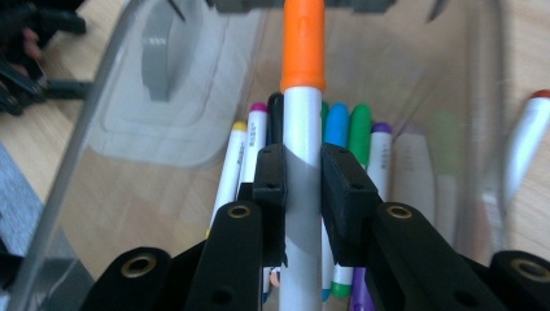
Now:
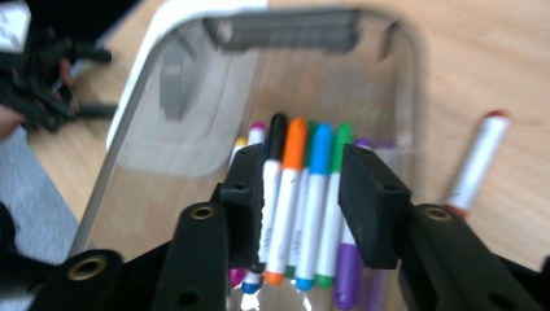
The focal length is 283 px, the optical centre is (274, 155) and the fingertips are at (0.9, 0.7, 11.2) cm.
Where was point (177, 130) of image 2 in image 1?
[164, 111]
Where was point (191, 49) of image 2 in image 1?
[179, 11]
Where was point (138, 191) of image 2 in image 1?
[118, 180]
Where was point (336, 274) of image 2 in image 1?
[353, 282]
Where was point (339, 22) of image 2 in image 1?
out of view
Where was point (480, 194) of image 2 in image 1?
[521, 189]
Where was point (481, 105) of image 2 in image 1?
[523, 84]
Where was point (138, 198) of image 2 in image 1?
[118, 188]
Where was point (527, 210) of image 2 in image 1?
out of view
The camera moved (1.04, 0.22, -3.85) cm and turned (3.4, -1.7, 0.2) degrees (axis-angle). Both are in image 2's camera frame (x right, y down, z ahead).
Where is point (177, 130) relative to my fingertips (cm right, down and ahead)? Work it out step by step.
Match in image 1: (164, 111)
Lens distortion: small
With the camera's turn undone = (164, 111) rotated by (-3.4, 1.7, -0.2) degrees = (174, 129)
Parallax in x = 174 - 177 = -3 px, too small to triangulate
Depth ≈ 31.4 cm
Right of the camera = (x - centre x) · depth / focal length = (177 - 274) · 31.4 / 283 = -10.8 cm
Down from the camera = (y - centre y) · depth / focal length = (130 - 155) · 31.4 / 283 = -2.8 cm
From the fingertips = (right, down, depth) - fingertips = (-10.8, -2.8, 31.4) - (0.9, 0.7, 11.2) = (-11.7, -3.5, 20.2) cm
Is that point where the fingertips would close? no
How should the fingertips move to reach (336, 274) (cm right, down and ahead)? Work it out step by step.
Match in image 1: (353, 282)
Lens distortion: small
With the camera's turn undone = (353, 282) rotated by (-3.4, 1.7, -0.2) degrees = (365, 304)
Parallax in y = 304 - 274 = 30 px
Pixels from centre = 304 - 155 = 149 px
Depth = (focal length · move down - pixels from centre · move ahead) / parallax = (283 · 0.22 - 149 · (-3.85)) / 30 = (62.26 - (-573.65)) / 30 = 635.91 / 30 = 21.2 cm
Right of the camera = (x - centre x) · depth / focal length = (336 - 274) · 21.2 / 283 = 4.6 cm
Down from the camera = (y - centre y) · depth / focal length = (274 - 155) · 21.2 / 283 = 8.9 cm
From the fingertips = (right, down, depth) - fingertips = (4.6, 8.9, 21.2) - (0.9, 0.7, 11.2) = (3.7, 8.2, 10.0) cm
Is that point where the fingertips would close? no
